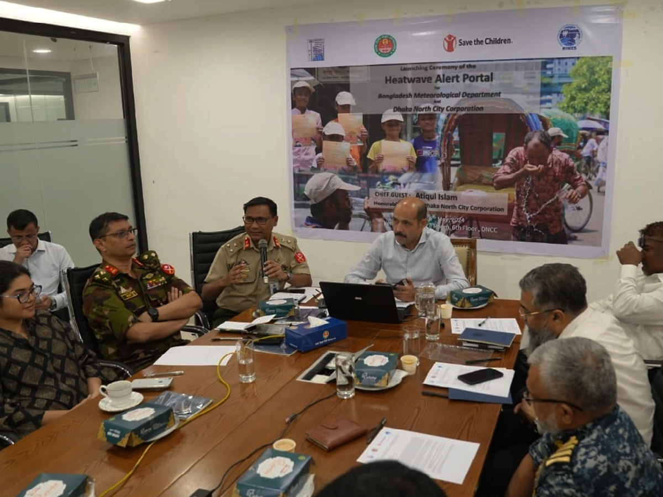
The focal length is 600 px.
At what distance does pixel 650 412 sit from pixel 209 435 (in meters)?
1.53

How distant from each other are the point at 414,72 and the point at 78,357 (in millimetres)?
3087

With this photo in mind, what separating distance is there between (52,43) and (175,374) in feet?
12.3

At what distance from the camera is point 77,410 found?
7.28 ft

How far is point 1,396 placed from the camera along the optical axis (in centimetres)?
240

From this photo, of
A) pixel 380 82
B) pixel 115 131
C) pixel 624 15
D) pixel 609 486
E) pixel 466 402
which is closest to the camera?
pixel 609 486

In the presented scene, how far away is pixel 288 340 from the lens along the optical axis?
2748mm

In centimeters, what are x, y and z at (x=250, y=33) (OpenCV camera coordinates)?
(-68, -180, 505)

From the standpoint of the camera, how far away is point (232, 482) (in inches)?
66.4

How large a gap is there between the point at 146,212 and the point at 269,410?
13.7 feet

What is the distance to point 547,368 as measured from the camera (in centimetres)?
167

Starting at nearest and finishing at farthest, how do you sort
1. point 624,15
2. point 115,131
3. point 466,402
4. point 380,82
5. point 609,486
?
point 609,486 → point 466,402 → point 624,15 → point 380,82 → point 115,131

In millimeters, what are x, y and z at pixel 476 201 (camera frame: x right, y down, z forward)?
(1084, -349, 4492)

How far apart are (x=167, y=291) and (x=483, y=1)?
291 cm

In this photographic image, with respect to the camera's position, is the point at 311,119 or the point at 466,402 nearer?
the point at 466,402

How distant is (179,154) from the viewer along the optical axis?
18.5ft

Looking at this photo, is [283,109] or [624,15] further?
[283,109]

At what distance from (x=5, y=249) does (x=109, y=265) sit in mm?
1432

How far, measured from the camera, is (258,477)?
5.14 ft

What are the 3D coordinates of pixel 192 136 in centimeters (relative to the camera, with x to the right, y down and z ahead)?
(-128, -103, 553)

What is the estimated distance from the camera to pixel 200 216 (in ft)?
18.5

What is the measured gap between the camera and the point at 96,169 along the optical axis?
17.9ft

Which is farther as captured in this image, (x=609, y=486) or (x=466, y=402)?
(x=466, y=402)
